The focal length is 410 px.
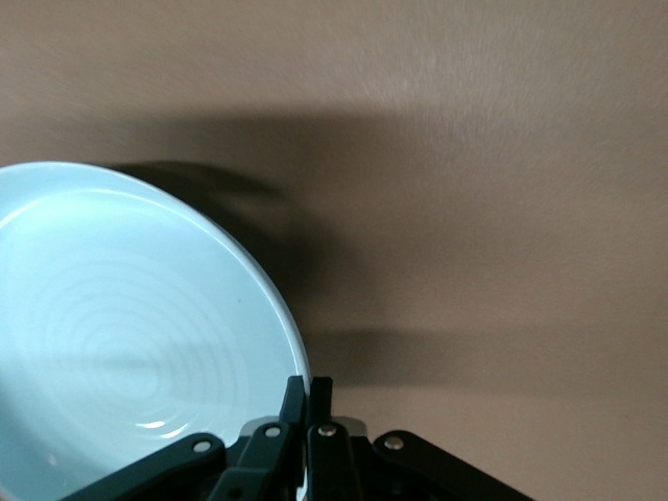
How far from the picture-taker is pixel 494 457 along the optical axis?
0.630 ft

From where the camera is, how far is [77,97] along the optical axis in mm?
153

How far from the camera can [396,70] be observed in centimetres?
14.3

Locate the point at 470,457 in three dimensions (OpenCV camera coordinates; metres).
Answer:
(0.065, 0.100, 0.194)

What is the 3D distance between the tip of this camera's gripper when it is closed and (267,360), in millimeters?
23

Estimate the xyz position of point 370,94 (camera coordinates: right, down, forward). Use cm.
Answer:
(1.2, -5.7, 14.6)

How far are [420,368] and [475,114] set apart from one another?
108 millimetres

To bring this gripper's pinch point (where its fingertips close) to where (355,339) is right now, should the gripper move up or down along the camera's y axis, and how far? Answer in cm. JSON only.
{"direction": "up", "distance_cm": 2.1}

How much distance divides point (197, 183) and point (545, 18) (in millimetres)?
139

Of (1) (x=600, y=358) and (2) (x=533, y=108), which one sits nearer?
(2) (x=533, y=108)

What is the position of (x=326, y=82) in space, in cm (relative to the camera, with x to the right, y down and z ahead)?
(-0.4, -6.1, 14.6)

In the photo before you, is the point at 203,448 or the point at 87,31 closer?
the point at 203,448

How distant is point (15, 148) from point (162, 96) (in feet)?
0.22

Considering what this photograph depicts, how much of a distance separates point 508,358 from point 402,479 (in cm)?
9.5

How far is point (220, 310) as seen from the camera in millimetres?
163

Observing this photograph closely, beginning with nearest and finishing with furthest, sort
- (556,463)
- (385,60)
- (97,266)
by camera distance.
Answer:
(385,60) < (97,266) < (556,463)

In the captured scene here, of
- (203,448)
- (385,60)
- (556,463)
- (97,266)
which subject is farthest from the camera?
(556,463)

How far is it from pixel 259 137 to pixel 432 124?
0.214ft

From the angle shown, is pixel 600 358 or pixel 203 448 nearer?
pixel 203 448

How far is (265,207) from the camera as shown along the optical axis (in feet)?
0.54

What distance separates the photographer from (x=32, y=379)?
0.609ft

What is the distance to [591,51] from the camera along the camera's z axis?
13.7cm

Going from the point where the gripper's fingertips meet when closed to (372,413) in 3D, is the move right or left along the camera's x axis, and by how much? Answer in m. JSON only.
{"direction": "right", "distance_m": 0.027}

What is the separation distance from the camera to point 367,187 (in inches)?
6.21

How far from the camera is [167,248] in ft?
0.52

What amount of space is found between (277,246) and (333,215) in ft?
0.09

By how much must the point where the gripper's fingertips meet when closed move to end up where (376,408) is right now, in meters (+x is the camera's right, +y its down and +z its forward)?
(0.029, 0.013, 0.024)
